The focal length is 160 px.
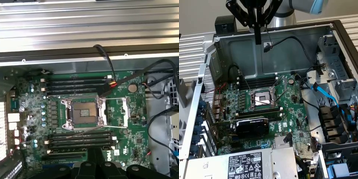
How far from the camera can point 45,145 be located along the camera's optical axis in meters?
0.33

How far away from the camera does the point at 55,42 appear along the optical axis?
1.249 ft

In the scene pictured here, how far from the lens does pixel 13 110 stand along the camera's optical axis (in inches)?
13.22

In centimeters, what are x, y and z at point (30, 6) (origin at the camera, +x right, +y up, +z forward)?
(-14.7, 20.8, 38.3)

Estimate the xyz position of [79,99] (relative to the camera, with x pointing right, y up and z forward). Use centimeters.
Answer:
(-2.3, -2.4, 35.8)

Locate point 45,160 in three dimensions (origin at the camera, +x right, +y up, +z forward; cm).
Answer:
(-10.0, -16.2, 34.3)

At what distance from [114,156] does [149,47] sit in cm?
25.4

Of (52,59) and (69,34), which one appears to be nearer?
(52,59)

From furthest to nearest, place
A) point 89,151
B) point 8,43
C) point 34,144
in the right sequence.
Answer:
point 8,43
point 34,144
point 89,151

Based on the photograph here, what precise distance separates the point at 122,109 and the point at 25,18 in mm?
323

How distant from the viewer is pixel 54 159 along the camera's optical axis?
1.125ft

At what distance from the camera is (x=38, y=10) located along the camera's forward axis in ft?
1.26

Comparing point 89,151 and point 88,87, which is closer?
point 89,151

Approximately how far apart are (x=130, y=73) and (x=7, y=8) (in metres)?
0.34

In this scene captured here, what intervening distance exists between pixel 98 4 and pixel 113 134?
1.042 ft

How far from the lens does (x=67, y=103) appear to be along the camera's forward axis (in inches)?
13.86

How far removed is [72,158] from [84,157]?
0.085 feet

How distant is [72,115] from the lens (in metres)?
0.35

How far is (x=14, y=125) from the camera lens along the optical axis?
32.0 centimetres

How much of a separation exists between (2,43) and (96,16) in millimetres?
242

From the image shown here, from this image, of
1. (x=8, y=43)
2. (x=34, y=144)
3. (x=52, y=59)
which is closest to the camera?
(x=52, y=59)

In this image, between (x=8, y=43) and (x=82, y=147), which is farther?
(x=8, y=43)

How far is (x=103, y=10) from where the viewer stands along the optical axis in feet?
1.29
